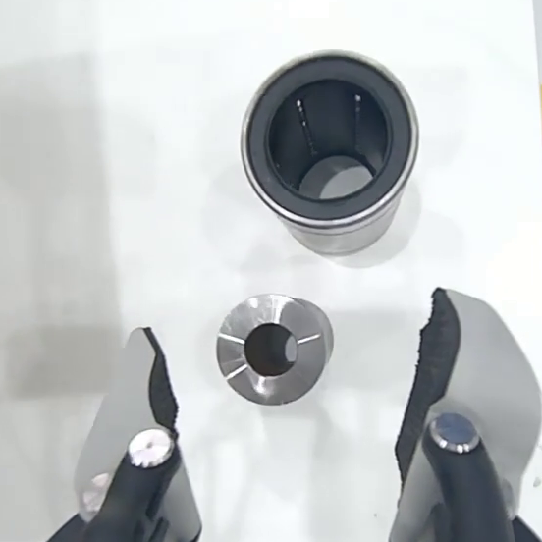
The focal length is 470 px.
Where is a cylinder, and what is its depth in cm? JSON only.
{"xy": [331, 126], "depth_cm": 16.5}
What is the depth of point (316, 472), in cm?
20.9
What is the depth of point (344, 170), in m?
0.20
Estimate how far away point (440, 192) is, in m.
0.20
